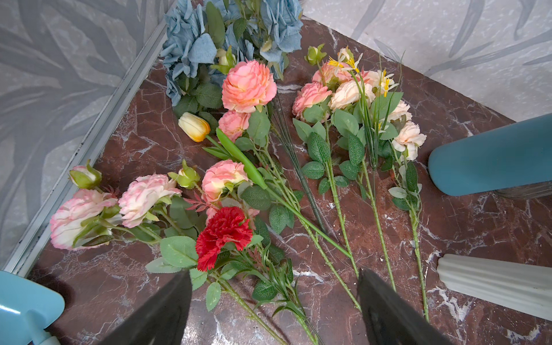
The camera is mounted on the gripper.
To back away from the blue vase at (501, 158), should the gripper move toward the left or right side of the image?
left
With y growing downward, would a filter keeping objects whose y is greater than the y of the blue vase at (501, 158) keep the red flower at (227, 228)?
yes
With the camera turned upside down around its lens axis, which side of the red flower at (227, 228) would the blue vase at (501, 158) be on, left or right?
left
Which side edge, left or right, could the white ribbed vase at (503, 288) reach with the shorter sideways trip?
right
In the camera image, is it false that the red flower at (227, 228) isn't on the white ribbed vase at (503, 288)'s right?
no
